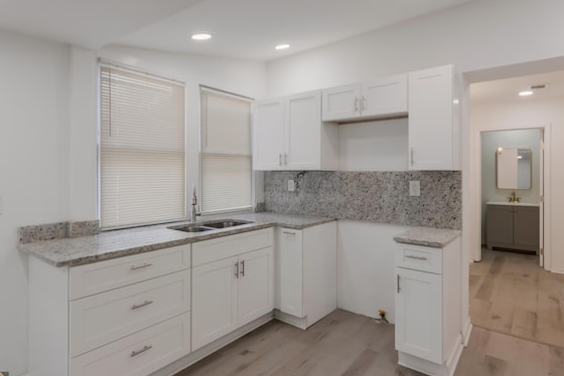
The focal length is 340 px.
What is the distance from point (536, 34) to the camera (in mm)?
2387

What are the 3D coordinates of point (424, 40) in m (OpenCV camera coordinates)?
(1.19, -1.24, 2.85)

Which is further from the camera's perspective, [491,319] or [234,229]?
[491,319]

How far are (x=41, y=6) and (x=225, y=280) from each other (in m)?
2.07

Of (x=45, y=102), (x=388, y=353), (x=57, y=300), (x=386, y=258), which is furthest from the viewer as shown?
(x=386, y=258)

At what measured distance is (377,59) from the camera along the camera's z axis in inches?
122

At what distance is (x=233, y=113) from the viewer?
11.8ft

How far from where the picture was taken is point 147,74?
109 inches

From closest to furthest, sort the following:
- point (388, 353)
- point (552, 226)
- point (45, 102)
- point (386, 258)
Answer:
point (45, 102), point (388, 353), point (386, 258), point (552, 226)

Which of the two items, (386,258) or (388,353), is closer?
(388,353)

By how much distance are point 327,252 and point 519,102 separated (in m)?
4.04

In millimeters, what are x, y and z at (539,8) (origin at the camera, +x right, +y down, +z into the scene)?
(1759, -1234, 2361)

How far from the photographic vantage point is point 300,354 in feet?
8.57

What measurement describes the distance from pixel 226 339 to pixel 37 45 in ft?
8.23

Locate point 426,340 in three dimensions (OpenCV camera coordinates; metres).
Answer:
(0.97, 1.02, 2.34)

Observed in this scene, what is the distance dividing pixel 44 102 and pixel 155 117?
0.85 m

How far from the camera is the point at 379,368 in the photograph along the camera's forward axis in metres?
2.46

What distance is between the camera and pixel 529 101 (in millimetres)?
5057

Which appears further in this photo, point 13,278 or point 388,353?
point 388,353

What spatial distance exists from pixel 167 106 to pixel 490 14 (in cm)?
265

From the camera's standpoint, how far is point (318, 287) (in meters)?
3.19

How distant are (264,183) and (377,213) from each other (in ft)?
4.58

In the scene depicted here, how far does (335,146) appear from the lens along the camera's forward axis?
11.2ft
